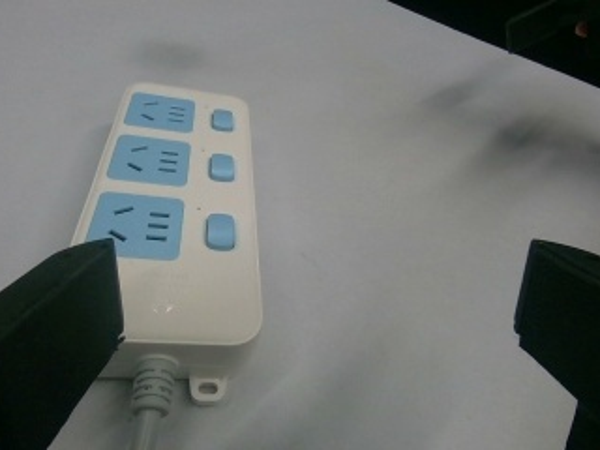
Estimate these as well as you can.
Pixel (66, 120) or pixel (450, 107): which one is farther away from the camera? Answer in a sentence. Comparing pixel (450, 107) and pixel (66, 120), the more distant object is pixel (450, 107).
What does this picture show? A white power strip with blue sockets and switches lies on a pale surface, with dark gripper fingers at both sides of the view.
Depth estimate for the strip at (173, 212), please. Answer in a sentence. Judging by eye, the strip at (173, 212) is 0.17 metres from the camera.
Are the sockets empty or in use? Empty
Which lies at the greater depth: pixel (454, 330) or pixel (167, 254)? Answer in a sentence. Depth comparison of pixel (454, 330) and pixel (167, 254): the farther is pixel (454, 330).
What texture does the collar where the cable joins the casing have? Ribbed
